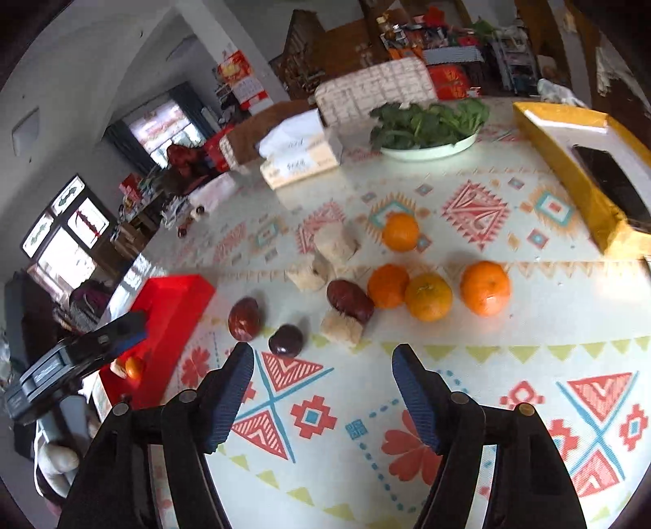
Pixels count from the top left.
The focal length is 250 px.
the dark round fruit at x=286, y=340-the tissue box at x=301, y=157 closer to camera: The dark round fruit
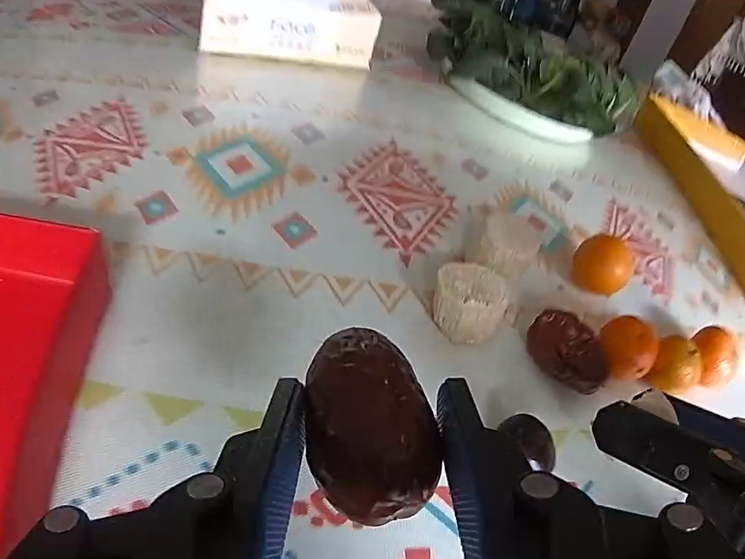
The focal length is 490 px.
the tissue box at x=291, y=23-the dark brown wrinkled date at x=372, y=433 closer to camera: The dark brown wrinkled date
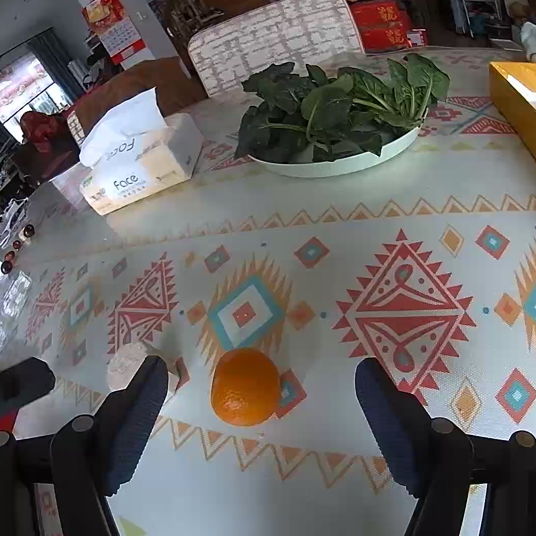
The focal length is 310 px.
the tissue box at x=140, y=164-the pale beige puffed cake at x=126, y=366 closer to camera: The pale beige puffed cake
